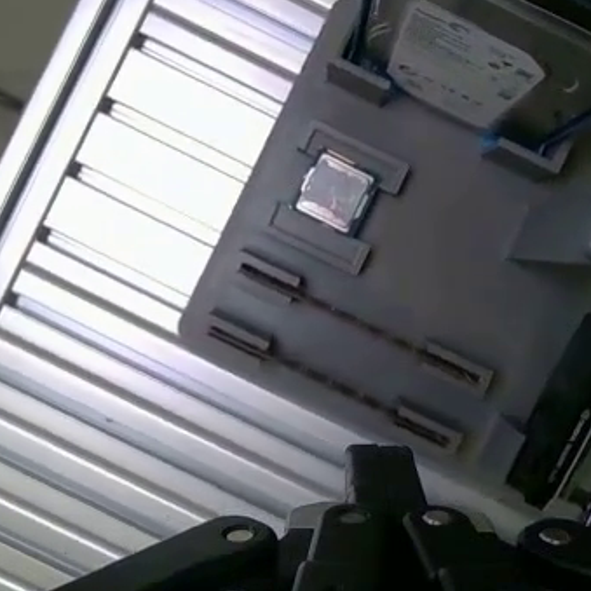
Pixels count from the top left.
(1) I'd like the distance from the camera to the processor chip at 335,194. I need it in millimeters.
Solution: It's 358 millimeters away.
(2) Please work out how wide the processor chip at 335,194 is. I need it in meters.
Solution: I'd say 0.036 meters.
